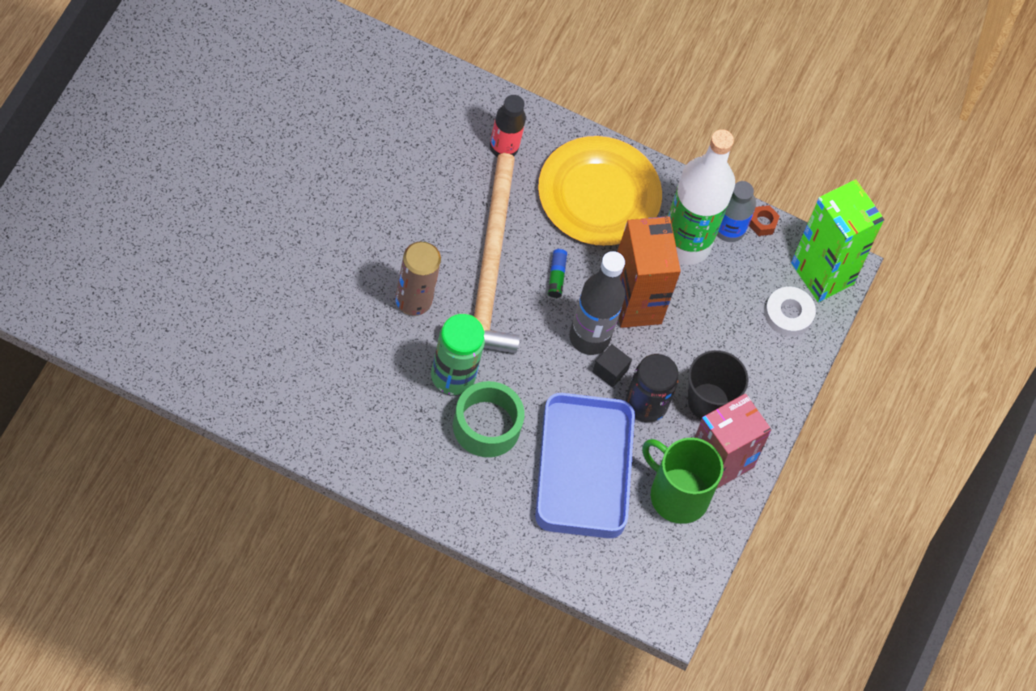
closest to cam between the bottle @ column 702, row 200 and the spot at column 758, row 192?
The bottle @ column 702, row 200.

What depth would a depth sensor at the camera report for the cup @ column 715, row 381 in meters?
4.63 meters.

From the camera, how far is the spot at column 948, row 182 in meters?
5.77 meters.

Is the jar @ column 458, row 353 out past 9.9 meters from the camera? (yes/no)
No.

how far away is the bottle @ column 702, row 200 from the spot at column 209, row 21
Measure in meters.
0.81 meters.

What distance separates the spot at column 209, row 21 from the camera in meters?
4.81 meters.

